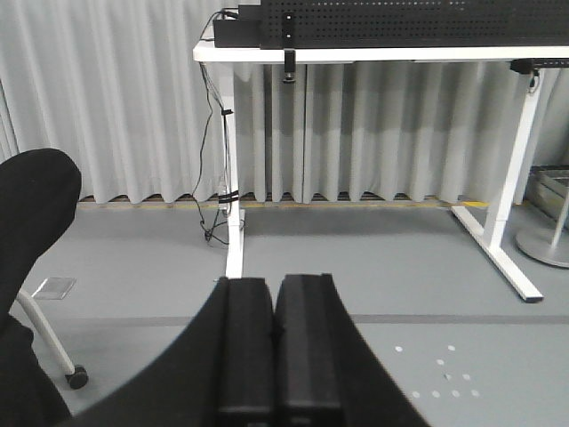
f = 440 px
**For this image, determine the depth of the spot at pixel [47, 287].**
Depth: 5 feet.

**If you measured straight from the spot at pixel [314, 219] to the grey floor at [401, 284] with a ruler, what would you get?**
Best guess: 2 feet.

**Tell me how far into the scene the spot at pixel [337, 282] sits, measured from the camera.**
Its depth is about 5 feet.

